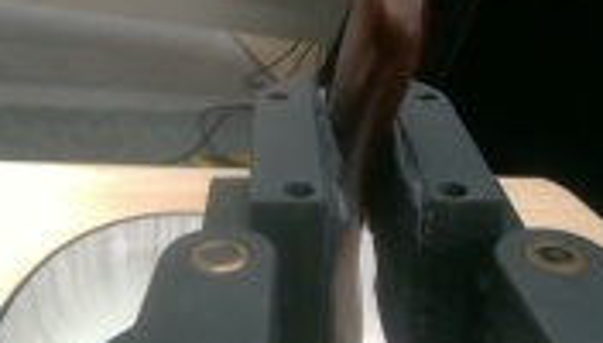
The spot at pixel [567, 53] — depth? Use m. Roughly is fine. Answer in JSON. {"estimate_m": 1.4}
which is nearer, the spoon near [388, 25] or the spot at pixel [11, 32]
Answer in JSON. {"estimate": "spoon near [388, 25]"}
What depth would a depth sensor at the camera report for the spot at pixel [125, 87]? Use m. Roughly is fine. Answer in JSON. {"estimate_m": 1.8}
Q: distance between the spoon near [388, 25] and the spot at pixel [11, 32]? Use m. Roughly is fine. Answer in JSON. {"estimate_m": 1.8}
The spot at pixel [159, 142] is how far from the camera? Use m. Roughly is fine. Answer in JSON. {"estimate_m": 1.7}
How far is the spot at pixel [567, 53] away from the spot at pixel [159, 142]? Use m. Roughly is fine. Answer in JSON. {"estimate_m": 0.9}
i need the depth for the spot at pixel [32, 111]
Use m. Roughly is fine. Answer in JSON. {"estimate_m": 1.6}
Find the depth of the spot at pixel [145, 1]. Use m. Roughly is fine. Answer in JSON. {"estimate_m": 1.5}
